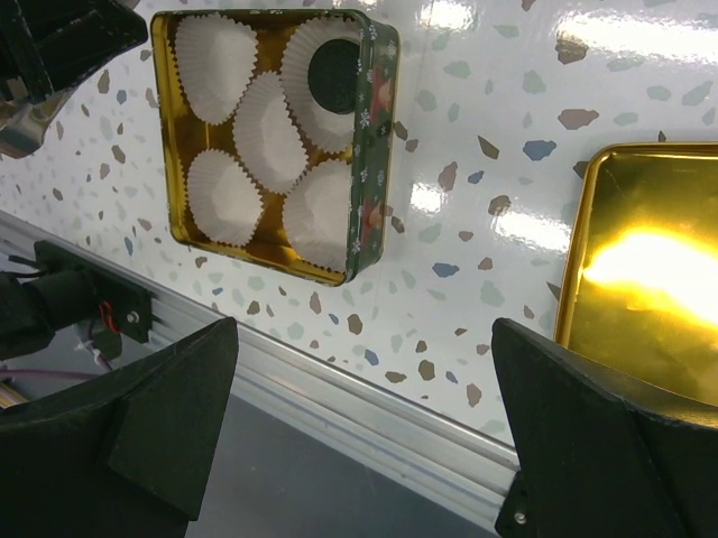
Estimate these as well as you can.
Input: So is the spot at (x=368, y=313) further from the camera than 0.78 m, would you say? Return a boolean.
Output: false
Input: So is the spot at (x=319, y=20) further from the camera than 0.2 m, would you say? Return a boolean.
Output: true
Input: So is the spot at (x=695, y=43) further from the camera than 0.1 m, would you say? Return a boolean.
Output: true
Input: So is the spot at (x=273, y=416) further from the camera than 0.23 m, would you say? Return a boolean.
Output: true
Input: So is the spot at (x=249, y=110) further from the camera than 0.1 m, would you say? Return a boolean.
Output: true
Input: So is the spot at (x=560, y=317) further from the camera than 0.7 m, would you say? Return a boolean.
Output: false
